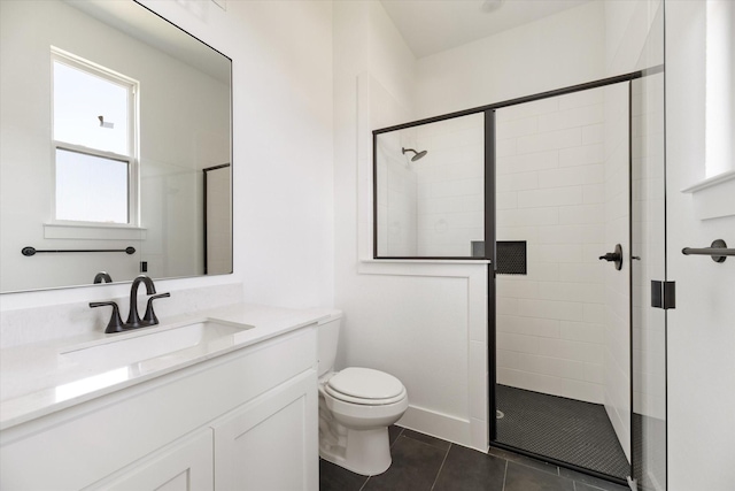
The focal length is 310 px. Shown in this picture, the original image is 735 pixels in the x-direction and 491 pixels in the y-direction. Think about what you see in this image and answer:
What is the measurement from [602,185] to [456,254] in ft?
4.03

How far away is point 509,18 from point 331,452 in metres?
3.28

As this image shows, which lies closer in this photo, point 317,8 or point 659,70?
point 659,70

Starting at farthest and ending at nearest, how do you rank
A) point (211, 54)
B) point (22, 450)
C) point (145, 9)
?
point (211, 54)
point (145, 9)
point (22, 450)

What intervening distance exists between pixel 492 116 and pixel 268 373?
5.65ft

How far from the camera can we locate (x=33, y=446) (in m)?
0.53

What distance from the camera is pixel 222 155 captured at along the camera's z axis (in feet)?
4.81

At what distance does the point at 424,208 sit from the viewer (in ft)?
7.06

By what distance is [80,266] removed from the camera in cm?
102

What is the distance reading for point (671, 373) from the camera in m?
1.07

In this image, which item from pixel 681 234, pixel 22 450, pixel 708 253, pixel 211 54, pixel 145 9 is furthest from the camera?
pixel 211 54

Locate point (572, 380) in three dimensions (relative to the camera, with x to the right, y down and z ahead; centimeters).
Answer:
(150, 99, 229)

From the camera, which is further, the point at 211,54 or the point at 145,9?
the point at 211,54

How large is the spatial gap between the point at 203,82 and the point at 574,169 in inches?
95.0

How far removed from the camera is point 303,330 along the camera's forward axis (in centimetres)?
117

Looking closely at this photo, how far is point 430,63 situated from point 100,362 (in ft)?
10.5

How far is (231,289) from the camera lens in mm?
1466

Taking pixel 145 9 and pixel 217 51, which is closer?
pixel 145 9

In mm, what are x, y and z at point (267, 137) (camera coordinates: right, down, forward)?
(-551, -592, 1710)

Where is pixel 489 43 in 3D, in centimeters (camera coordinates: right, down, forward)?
(105, -174, 268)

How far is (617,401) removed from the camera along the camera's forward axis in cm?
180

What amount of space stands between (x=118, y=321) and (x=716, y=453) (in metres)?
1.77

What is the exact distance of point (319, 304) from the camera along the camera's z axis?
82.8 inches
